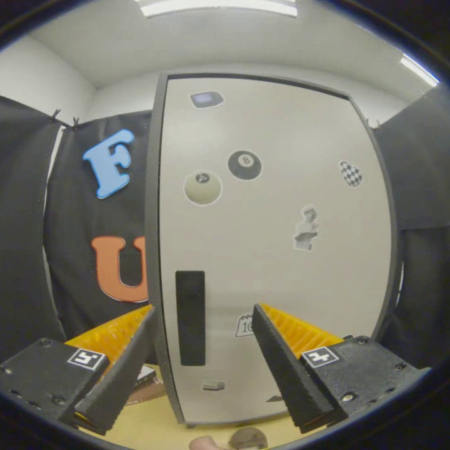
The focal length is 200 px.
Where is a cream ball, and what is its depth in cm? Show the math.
Position in the image: (203, 187)
Endpoints: (184, 188), (222, 188)
Apparent size = 222 - 184 = 38 px
Physical size ≈ 4.6 cm
Distance = focal length * physical size / apparent size = 200 * 4.6 / 38 = 24.2 cm
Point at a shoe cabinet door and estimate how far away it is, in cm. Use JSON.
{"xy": [274, 250], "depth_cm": 23.3}
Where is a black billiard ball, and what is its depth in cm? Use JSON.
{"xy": [244, 165], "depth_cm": 23.8}
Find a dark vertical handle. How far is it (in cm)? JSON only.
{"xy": [190, 318], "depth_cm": 23.1}
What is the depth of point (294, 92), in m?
0.24
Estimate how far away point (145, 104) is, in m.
1.36
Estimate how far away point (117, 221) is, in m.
0.87
